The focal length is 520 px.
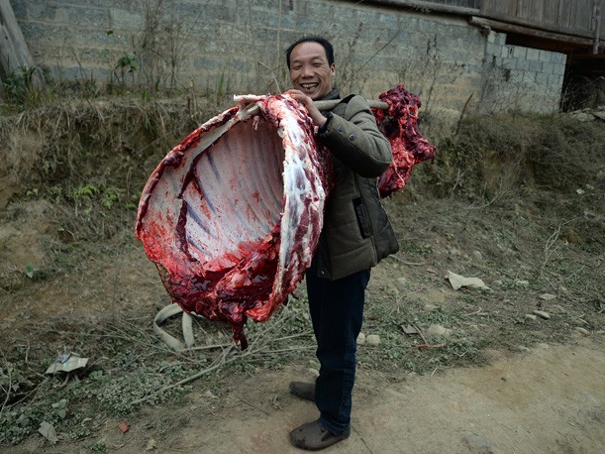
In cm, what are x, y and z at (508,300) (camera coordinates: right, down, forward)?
(165, 59, 416)

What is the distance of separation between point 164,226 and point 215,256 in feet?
0.74

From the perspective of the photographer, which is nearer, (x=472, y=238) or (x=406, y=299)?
(x=406, y=299)

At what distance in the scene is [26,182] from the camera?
3967 mm

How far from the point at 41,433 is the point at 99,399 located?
0.96 ft

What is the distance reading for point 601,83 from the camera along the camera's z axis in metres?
9.88

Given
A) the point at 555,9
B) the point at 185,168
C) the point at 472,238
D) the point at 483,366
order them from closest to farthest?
1. the point at 185,168
2. the point at 483,366
3. the point at 472,238
4. the point at 555,9

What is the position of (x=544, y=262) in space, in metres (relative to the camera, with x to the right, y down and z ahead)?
(2.39, 0.35, 5.13)

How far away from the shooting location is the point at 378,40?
6.40 metres

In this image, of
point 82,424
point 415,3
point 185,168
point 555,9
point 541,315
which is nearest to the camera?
point 185,168

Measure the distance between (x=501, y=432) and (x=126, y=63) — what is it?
4.20m

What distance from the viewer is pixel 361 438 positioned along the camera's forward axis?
2376mm

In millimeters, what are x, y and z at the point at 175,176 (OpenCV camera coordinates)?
(-499, -197, 2046)

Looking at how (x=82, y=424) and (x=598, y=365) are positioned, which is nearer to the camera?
(x=82, y=424)

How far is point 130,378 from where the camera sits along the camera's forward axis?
2721mm

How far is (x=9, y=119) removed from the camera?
3969 mm

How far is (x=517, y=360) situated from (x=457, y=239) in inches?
85.0

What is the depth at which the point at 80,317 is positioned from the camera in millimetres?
3256

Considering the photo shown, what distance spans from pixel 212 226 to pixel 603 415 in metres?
2.29

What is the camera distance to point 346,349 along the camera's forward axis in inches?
81.0

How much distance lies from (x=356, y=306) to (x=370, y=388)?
0.96 m

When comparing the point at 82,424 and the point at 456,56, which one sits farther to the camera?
the point at 456,56

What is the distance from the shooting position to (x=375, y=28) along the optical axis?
656 centimetres
